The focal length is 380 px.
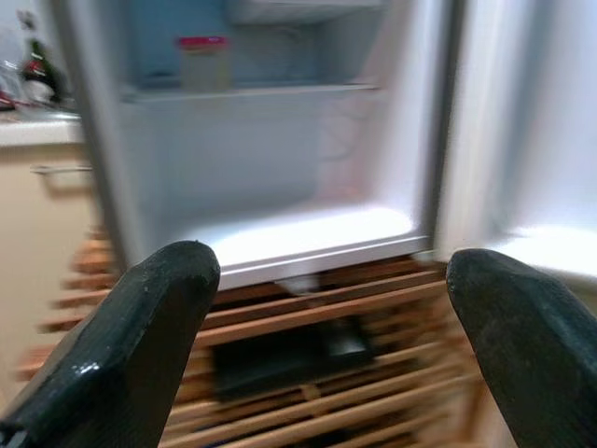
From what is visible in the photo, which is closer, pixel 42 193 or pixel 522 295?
pixel 522 295

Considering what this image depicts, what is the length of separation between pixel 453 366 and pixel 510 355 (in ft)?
2.379

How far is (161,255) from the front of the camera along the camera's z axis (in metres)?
0.085

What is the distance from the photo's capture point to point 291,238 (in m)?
0.538

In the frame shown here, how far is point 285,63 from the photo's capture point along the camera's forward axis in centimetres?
74.4

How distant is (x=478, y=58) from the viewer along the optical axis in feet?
1.319

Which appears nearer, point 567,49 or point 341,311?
point 567,49

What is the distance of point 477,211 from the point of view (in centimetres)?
43.2

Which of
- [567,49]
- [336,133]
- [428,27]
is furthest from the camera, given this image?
[336,133]

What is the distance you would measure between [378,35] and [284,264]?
35.8 centimetres

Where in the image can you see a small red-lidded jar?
(203, 63)

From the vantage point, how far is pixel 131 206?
393 mm

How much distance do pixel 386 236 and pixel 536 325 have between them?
478mm

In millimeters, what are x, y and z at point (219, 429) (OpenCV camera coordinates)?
(-112, 282, 515)

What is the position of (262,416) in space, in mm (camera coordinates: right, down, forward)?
(-56, 275, 538)

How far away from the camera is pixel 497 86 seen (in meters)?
0.386

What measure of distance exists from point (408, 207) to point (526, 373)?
499 mm

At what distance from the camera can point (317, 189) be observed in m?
0.685
